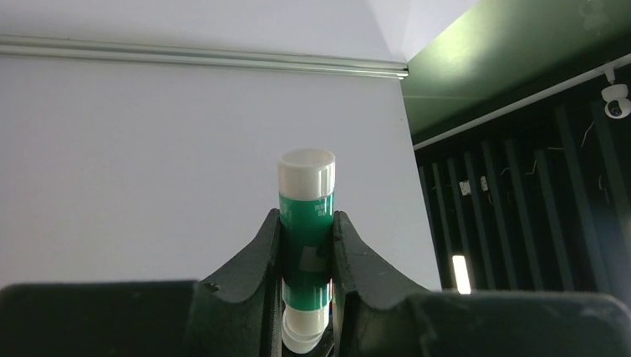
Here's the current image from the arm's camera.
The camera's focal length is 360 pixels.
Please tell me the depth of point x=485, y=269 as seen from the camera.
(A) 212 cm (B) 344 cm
A
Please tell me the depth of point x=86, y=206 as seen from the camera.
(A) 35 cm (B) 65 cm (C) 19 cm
B
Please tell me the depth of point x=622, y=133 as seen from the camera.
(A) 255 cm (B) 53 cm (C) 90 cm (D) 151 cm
D
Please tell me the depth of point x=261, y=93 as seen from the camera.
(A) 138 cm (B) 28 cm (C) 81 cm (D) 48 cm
C
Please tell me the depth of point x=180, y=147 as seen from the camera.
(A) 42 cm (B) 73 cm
B
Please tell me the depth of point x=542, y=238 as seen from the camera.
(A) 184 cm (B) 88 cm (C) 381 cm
A
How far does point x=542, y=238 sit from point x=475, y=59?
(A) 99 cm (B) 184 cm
A
